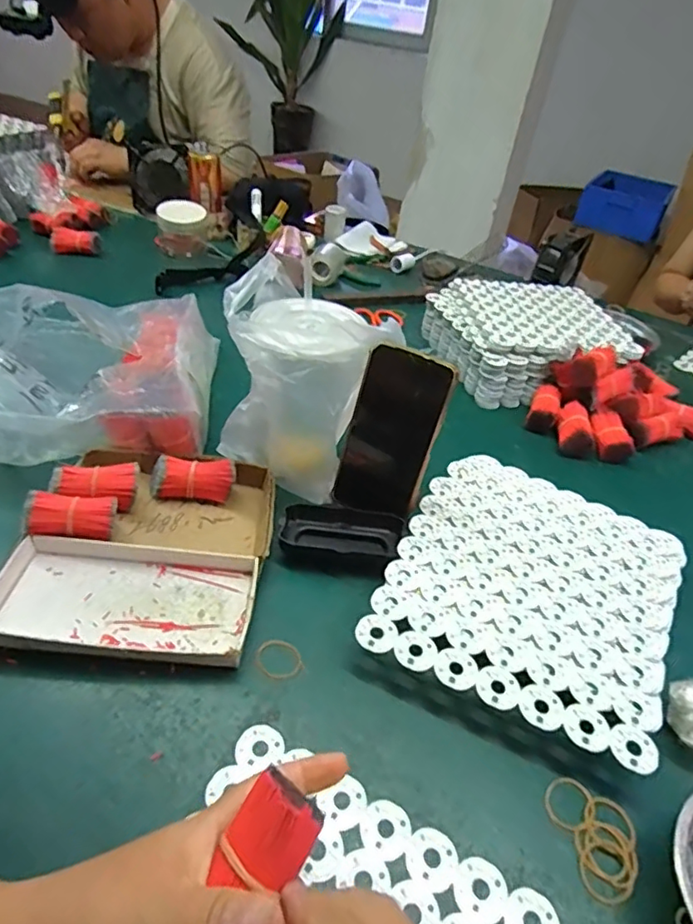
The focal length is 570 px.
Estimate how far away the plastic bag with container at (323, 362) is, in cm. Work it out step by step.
Edges: (328, 301), (249, 464)
Real size ≈ 17.2 cm
Size in the image = sqrt((328 - 249)^2 + (464 - 301)^2) = 181 px
Distance from the camera = focal length * real size / size in the image = 570 * 17.2 / 181 = 54.2 cm
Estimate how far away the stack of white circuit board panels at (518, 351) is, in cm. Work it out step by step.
Edges: (420, 330), (644, 350)
Real size ≈ 32.6 cm
Size in the image = sqrt((644 - 420)^2 + (350 - 330)^2) = 225 px
Distance from the camera = focal length * real size / size in the image = 570 * 32.6 / 225 = 82.6 cm
